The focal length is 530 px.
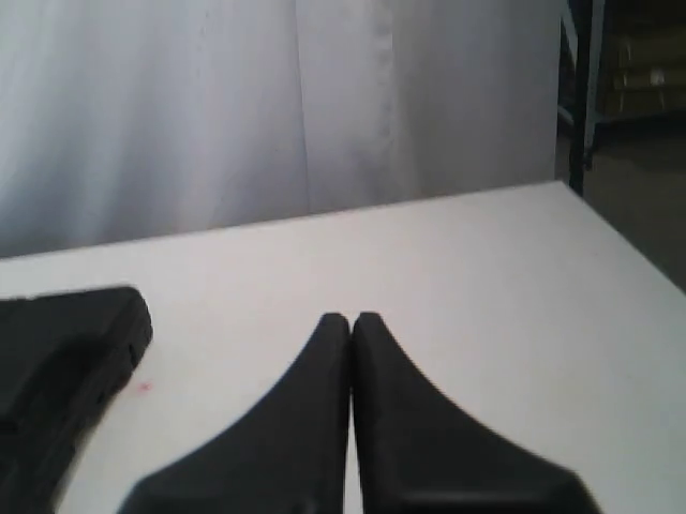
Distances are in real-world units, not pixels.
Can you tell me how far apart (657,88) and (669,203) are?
0.762m

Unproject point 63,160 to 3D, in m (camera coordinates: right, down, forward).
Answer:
(-0.433, -0.117, 0.830)

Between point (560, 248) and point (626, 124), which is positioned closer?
point (560, 248)

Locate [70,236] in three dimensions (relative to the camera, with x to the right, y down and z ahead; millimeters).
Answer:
(-448, 1, 878)

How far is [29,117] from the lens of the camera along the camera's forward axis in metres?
0.800

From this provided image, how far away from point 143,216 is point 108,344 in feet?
1.535

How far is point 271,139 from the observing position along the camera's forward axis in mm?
821

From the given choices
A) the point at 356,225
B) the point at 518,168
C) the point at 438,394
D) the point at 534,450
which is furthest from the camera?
the point at 518,168

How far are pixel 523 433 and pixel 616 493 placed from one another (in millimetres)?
63

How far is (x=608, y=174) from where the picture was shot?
2.376 m

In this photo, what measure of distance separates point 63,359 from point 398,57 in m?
0.576

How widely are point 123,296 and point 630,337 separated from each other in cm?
43.6

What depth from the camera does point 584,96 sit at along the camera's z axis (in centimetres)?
89.4

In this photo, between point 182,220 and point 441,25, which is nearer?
point 441,25

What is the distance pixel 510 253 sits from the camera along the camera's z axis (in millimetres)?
566

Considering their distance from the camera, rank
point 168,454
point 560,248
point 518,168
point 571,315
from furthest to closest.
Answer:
point 518,168
point 560,248
point 571,315
point 168,454

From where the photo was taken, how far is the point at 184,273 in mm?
619

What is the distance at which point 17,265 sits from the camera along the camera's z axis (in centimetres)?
69.0

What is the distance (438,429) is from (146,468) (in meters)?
0.371

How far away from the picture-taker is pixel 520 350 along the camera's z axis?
433mm

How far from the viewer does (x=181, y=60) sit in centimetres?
78.1

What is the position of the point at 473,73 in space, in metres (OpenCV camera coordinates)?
(0.194, -0.239, 0.782)

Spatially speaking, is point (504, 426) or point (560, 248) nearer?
point (504, 426)
